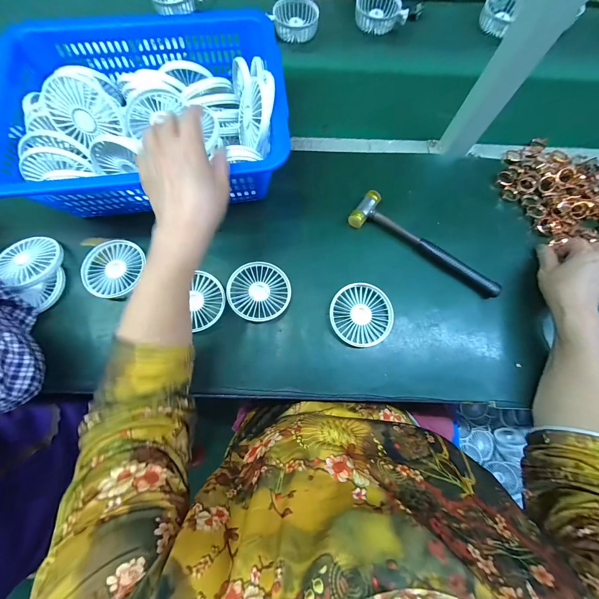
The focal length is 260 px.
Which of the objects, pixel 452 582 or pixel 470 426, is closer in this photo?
pixel 452 582

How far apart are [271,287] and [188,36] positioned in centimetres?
49.4

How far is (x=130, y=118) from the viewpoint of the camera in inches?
13.96

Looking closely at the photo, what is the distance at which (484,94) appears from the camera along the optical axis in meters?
0.358

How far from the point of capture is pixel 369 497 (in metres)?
0.197

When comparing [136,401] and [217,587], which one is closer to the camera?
[217,587]

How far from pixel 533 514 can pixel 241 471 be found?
336mm

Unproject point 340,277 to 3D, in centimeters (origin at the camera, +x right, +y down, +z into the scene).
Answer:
(6.2, -3.4, 40.3)

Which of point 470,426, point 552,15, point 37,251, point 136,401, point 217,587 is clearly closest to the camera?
point 217,587

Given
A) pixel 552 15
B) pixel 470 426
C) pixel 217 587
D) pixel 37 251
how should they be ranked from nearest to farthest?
pixel 217 587 < pixel 552 15 < pixel 37 251 < pixel 470 426

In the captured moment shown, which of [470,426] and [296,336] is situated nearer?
[296,336]

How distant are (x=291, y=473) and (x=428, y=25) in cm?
84.3

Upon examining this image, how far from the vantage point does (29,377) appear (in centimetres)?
30.3

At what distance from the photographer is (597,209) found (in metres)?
0.411

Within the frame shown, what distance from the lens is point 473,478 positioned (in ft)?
0.797

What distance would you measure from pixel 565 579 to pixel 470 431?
839mm

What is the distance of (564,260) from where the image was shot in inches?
14.04

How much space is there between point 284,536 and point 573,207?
23.53 inches

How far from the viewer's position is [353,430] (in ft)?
0.927

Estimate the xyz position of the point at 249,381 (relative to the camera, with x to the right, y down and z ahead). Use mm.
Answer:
(-69, 112, 359)

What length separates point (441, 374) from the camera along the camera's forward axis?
14.31 inches

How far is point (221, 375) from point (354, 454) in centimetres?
19.6

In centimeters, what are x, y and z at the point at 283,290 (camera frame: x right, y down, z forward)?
(-2.4, -1.3, 38.5)
